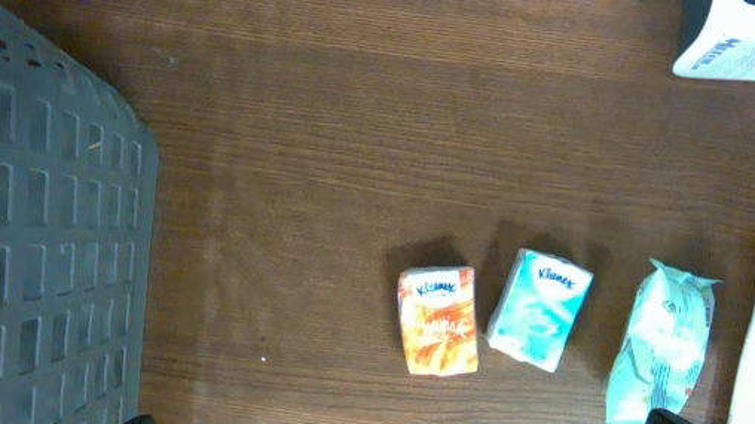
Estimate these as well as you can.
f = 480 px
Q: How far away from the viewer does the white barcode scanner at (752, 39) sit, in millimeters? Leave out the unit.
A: 301
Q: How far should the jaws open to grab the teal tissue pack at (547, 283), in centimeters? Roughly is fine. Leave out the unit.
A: 5
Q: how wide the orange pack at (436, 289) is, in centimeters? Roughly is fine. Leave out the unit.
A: 5
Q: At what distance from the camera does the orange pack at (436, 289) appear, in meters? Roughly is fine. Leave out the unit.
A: 0.34
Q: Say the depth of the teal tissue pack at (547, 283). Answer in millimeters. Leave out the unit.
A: 338
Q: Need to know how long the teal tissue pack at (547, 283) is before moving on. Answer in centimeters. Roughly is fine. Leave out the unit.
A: 8
